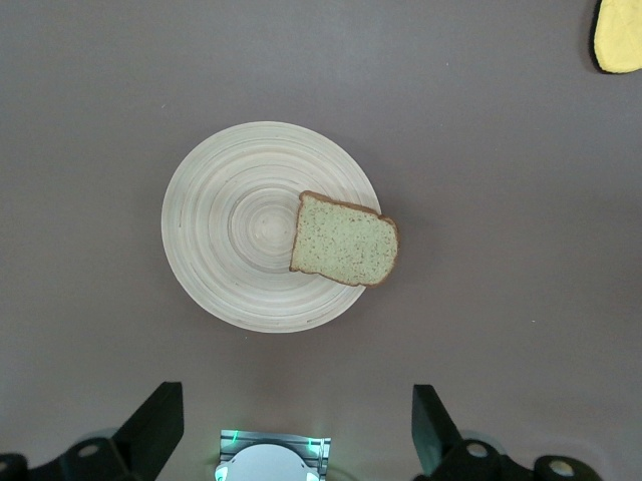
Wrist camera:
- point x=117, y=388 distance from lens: 65.6 cm
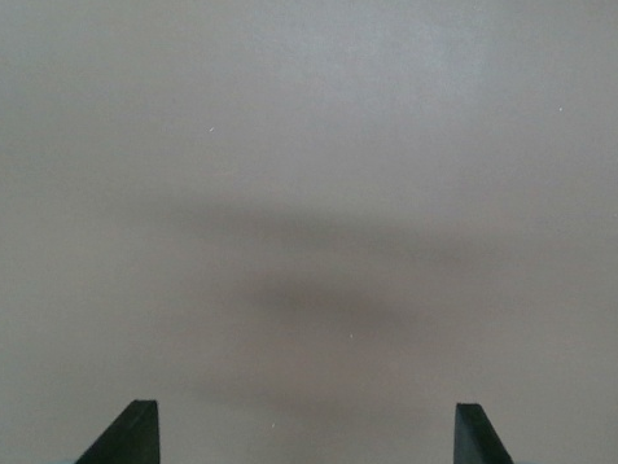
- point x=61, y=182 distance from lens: 58.4 cm
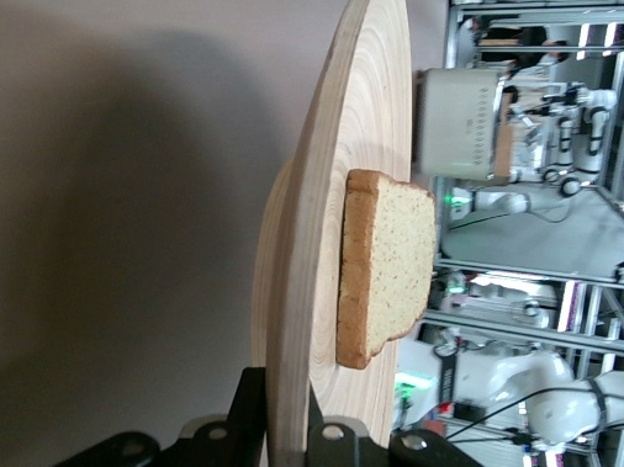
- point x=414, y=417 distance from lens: 110.1 cm
